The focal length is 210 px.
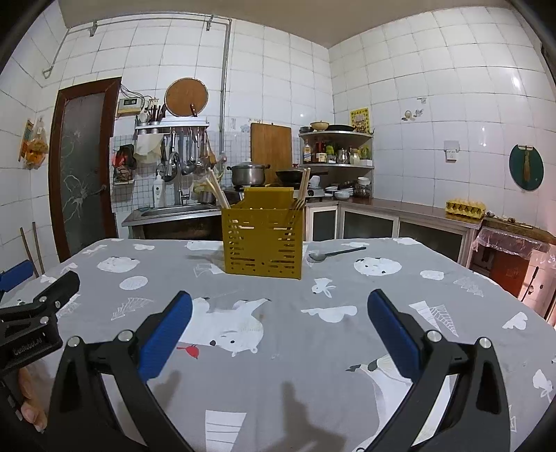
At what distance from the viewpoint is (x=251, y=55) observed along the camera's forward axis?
5.199 feet

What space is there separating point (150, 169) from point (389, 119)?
2148mm

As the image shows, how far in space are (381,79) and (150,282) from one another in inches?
94.83

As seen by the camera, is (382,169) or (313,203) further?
(382,169)

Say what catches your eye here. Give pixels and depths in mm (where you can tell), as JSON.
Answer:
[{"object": "yellow slotted utensil holder", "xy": [263, 243], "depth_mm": 393}, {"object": "fork", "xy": [304, 185]}, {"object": "dark-handled spoon", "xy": [334, 253], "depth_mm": 502}]

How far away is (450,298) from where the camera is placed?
0.267m

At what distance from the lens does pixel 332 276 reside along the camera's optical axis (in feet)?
1.279

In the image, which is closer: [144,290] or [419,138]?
[144,290]

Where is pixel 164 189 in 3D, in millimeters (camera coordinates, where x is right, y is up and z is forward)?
(-876, 297, 1458)

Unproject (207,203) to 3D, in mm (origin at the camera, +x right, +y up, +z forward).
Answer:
(-533, 187, 1545)

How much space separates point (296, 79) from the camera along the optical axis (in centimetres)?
189.9

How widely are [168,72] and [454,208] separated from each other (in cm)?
243.3

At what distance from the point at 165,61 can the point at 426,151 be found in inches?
93.11

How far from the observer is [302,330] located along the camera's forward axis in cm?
24.8

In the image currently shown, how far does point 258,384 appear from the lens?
0.165 metres

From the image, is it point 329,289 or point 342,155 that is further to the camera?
point 342,155

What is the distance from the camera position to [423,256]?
463 mm

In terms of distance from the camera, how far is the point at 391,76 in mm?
1482
